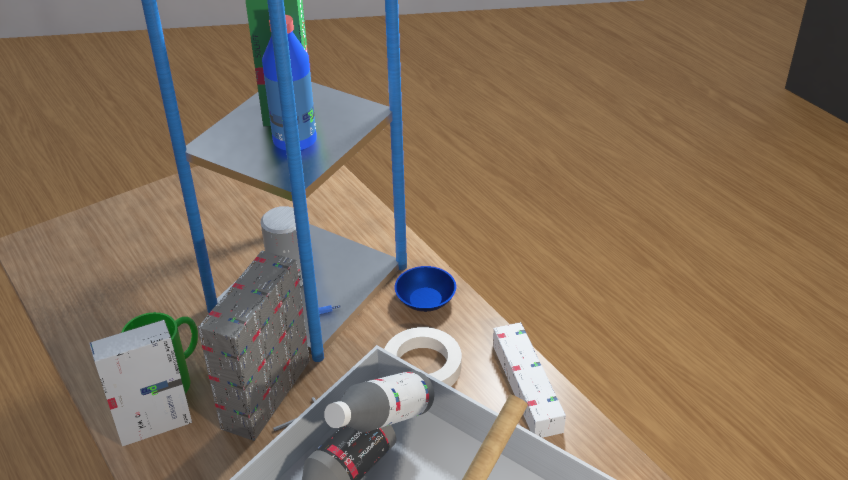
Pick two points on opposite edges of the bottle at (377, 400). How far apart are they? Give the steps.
Physical size ≈ 5.8 cm
Endpoints: (372, 380), (385, 425)
Size in pixels = √((385 − 372)² + (425 − 380)²) = 47 px
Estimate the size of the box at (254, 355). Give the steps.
Physical size ≈ 22.4 cm
Endpoints: (244, 271), (264, 426)
Size in pixels = √((264 − 244)² + (426 − 271)²) = 156 px
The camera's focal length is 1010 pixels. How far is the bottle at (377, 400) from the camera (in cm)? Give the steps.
Distance from the camera = focal length × physical size / size in pixels = 1010 × 5.8 / 47 = 124.6 cm
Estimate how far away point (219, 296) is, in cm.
159.0
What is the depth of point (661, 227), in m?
2.855
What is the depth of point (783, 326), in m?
2.549
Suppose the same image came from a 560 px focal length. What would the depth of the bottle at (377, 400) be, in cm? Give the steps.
Distance from the camera = focal length × physical size / size in pixels = 560 × 5.8 / 47 = 69.1 cm
